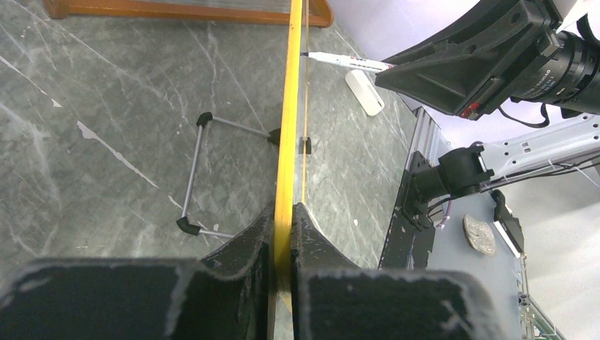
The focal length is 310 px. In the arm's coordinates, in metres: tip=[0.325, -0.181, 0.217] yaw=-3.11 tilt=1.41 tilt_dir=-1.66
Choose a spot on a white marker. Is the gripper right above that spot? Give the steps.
White marker: at (349, 61)
Going straight down, the gripper lands at: (164, 268)
Error right in the image ~ 0.076 m
Error up in the image ~ 0.163 m
Image right, in the arm's axes = (cos(yaw), sin(yaw)) = (cos(-3.11), sin(-3.11)) = (-1.000, -0.032)
Image up, in the arm's axes = (-sin(yaw), cos(yaw)) = (0.032, -1.000)
Move = error right * image right + error up * image up = 0.076 * (-1.000, -0.032) + 0.163 * (0.032, -1.000) = (-0.071, -0.165) m
Goal = tip + move = (0.325, -0.181) + (-0.071, -0.165) = (0.254, -0.346) m
Distance to move = sqrt((-0.071)**2 + (-0.165)**2) = 0.180 m
Lined up (within 0.02 m)? 0.180 >= 0.02, so no
